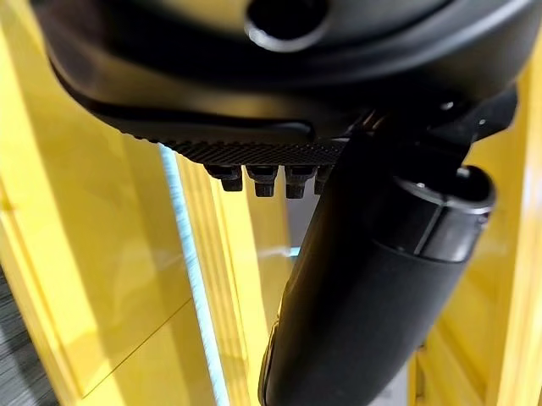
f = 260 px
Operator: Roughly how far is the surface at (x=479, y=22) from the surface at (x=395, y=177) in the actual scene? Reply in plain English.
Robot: Between the surface at (x=479, y=22) and the surface at (x=395, y=177), the distance is 2.7 cm.
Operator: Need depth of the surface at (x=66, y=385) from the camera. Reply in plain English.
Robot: The surface at (x=66, y=385) appears at a camera distance of 51.6 cm.
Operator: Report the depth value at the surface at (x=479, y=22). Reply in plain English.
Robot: Measured from the camera, the surface at (x=479, y=22) is 4.0 cm away.
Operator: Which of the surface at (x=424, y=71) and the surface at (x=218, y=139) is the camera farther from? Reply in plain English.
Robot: For the surface at (x=424, y=71) versus the surface at (x=218, y=139), the deeper object is the surface at (x=218, y=139).
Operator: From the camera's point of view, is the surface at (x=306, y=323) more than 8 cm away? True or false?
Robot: false
